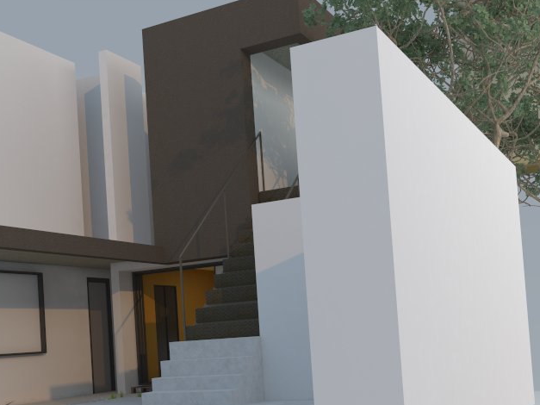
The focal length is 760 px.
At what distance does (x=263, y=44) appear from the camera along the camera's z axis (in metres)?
11.6

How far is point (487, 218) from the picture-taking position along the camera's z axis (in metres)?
6.12

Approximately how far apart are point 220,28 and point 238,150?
1900 millimetres

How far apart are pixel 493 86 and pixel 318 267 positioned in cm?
698

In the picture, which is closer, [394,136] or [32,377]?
[394,136]

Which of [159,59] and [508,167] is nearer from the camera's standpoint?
[508,167]

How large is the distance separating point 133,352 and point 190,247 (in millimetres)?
2345

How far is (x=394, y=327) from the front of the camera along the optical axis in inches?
147

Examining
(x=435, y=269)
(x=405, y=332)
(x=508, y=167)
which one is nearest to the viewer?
(x=405, y=332)

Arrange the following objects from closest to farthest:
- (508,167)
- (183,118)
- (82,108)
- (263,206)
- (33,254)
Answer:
(508,167) < (263,206) < (33,254) < (183,118) < (82,108)

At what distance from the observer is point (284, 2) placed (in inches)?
451

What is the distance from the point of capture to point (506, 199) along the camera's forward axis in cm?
703

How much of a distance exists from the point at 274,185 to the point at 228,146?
3.37ft

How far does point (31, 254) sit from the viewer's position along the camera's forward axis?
1093cm

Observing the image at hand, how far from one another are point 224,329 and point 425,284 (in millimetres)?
5050

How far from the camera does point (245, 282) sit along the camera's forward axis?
386 inches

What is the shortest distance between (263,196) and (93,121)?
4.45 metres

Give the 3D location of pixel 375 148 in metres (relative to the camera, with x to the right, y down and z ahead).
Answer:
(0.53, -0.27, 3.91)

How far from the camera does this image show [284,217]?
8606 millimetres

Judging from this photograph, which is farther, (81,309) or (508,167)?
(81,309)

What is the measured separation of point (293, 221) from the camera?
8555mm

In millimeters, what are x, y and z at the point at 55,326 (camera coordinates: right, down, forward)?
(-3502, 2007, 12250)

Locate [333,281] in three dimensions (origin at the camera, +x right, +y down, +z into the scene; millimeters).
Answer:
(331, 407, 3920)
